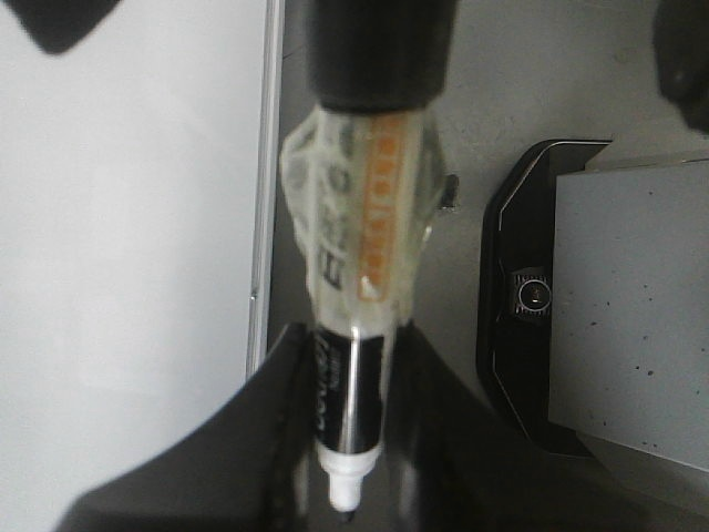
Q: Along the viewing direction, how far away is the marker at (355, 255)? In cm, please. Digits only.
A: 9.0
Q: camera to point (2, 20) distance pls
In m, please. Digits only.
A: 0.266
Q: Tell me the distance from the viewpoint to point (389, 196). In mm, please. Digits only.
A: 85
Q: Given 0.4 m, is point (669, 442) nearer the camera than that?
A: nope
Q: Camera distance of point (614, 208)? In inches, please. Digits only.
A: 26.9
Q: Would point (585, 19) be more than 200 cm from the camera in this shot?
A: nope
